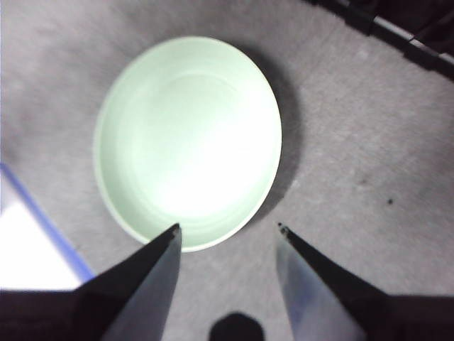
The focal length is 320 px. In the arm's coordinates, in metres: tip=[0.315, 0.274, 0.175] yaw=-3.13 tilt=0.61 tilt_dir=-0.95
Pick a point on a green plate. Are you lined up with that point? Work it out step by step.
Green plate: pixel (188, 138)
Where the gripper would land if lowered straight down: (297, 219)
Error right in the image ≈ -0.108 m
Error up in the image ≈ 0.078 m
Image right, in the arm's axes = (cos(yaw), sin(yaw)) = (cos(-3.13), sin(-3.13)) = (-1.000, -0.012)
Image up, in the arm's axes = (-sin(yaw), cos(yaw)) = (0.012, -1.000)
Move = error right × image right + error up × image up = -0.108 × (-1.000, -0.012) + 0.078 × (0.012, -1.000) = (0.109, -0.077) m
New position = tip + move = (0.315, 0.274) + (0.109, -0.077) = (0.424, 0.197) m
Distance to move = √(0.109² + (-0.077)²) = 0.133 m
Lined up (within 0.02 m)? 0.133 ≥ 0.02, so no
